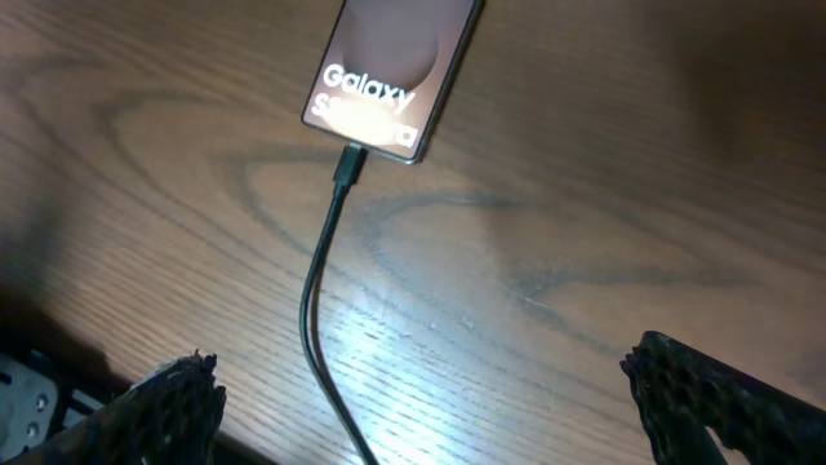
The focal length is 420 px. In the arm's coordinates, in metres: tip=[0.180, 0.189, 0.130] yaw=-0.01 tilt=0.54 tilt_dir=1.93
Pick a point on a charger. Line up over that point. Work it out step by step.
Charger: pixel (310, 282)
Where the gripper would land: (464, 312)
Gap right in the picture ≈ -0.091 m
Gap up in the picture ≈ 0.015 m
Picture right, in the arm's axes = (cos(yaw), sin(yaw)) = (cos(-0.01), sin(-0.01)) = (1.000, -0.010)
Picture up, in the arm's axes = (-sin(yaw), cos(yaw)) = (0.010, 1.000)
Move = gap right * picture right + gap up * picture up = -0.091 * (1.000, -0.010) + 0.015 * (0.010, 1.000) = (-0.091, 0.016) m
Target = tip + move = (0.180, 0.189) + (-0.091, 0.016) = (0.089, 0.205) m
Length of the move = sqrt((-0.091)^2 + 0.016^2) = 0.092 m
Lined up before moving (within 0.02 m)? 0.092 >= 0.02, so no
